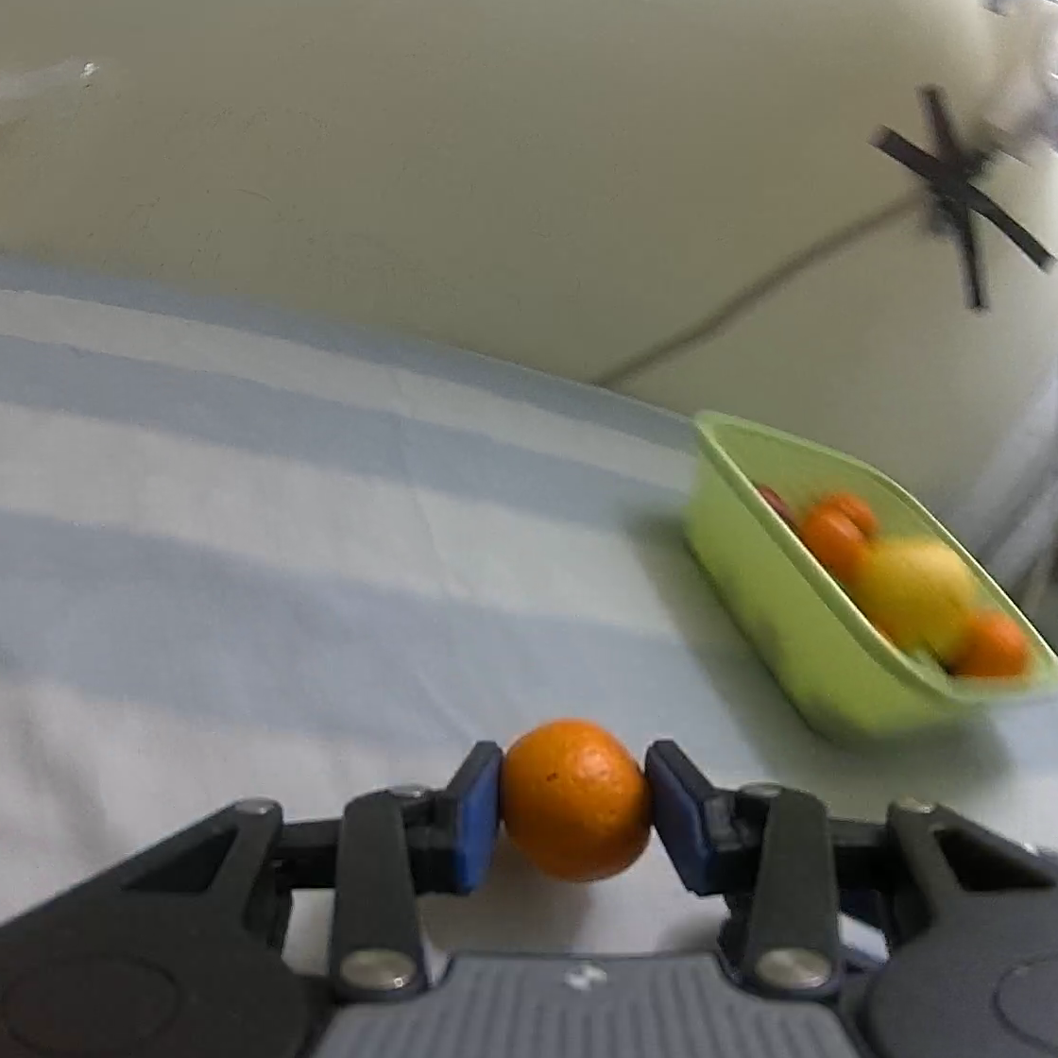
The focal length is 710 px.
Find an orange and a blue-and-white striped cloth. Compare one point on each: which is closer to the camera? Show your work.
Orange: at (575, 796), depth ≈ 13.4 cm
Blue-and-white striped cloth: at (145, 557), depth ≈ 17.7 cm
Comparison: 13.4 < 17.7
Answer: orange
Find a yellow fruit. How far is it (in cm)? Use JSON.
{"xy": [911, 588], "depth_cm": 27.3}
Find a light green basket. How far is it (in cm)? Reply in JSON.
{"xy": [838, 669], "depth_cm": 23.6}
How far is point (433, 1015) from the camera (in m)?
0.054
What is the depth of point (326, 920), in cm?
12.9
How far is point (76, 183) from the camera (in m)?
0.266
